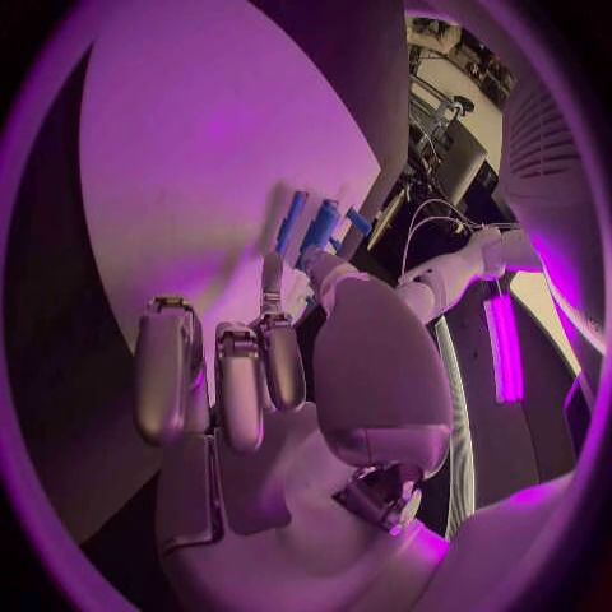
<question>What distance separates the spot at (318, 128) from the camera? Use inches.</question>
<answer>About 3.8 inches</answer>
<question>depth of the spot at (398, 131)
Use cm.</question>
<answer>About 22.7 centimeters</answer>
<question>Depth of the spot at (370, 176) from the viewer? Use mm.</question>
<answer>About 248 millimeters</answer>
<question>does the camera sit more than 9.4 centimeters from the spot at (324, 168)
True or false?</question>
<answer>True</answer>
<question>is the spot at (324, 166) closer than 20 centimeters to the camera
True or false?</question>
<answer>True</answer>
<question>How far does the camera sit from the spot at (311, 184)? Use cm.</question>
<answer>About 13.5 centimeters</answer>
